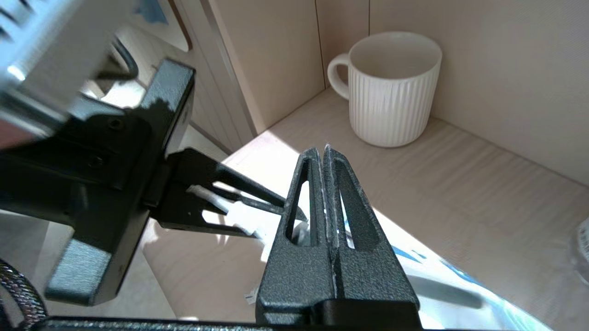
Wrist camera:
Query: Jaw opening for the ribbed white mug?
A. 17.6 centimeters
B. 31.0 centimeters
C. 10.0 centimeters
Result: C
Query: The ribbed white mug is how far from the camera?
A. 13.1 centimeters
B. 27.5 centimeters
Result: B
